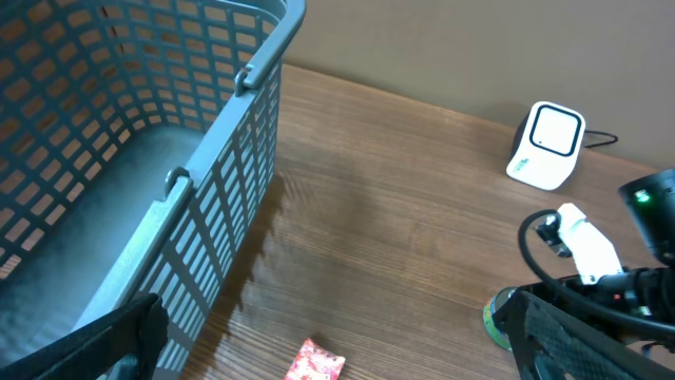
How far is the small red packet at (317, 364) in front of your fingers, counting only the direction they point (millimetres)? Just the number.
181
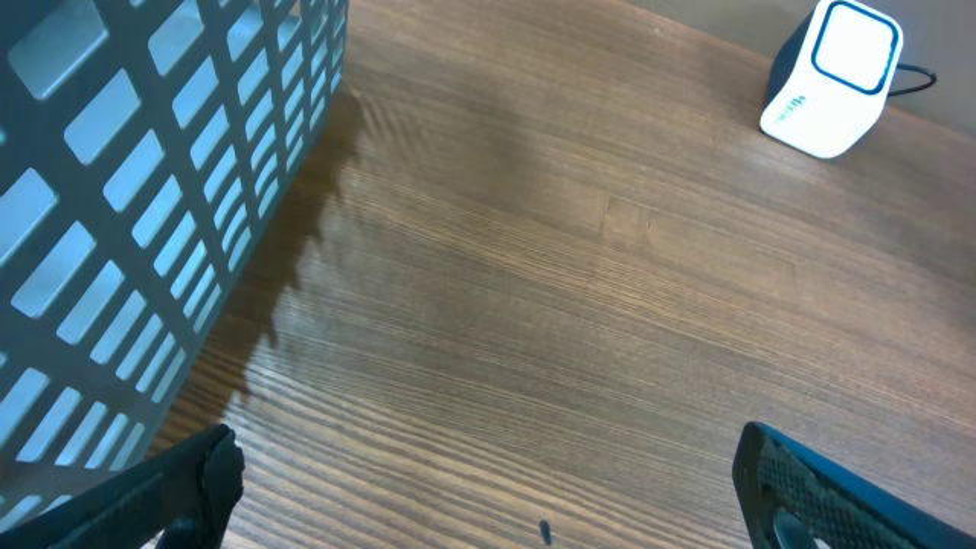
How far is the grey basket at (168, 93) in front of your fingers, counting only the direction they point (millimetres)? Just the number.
88
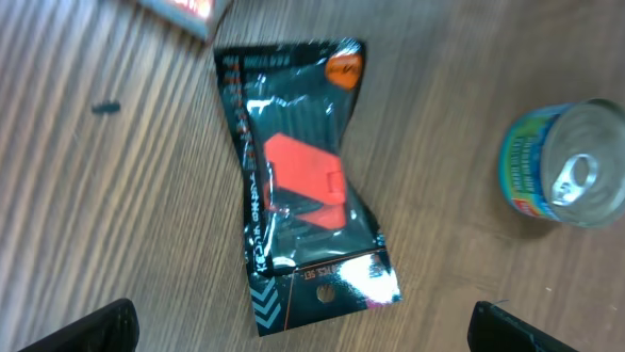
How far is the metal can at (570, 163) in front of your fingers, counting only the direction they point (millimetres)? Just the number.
116
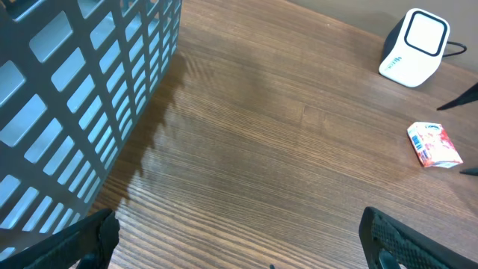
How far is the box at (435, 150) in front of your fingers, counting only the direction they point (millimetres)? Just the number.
263
